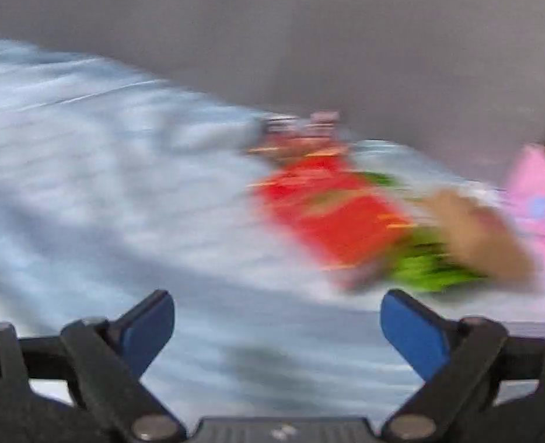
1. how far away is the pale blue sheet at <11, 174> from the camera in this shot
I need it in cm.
22.2 centimetres
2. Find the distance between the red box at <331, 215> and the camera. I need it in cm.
24.4 centimetres
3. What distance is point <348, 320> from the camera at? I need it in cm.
21.5 centimetres
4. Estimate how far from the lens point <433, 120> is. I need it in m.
0.424 metres
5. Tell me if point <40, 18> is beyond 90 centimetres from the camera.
No
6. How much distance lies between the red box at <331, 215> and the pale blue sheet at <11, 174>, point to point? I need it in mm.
190 millimetres
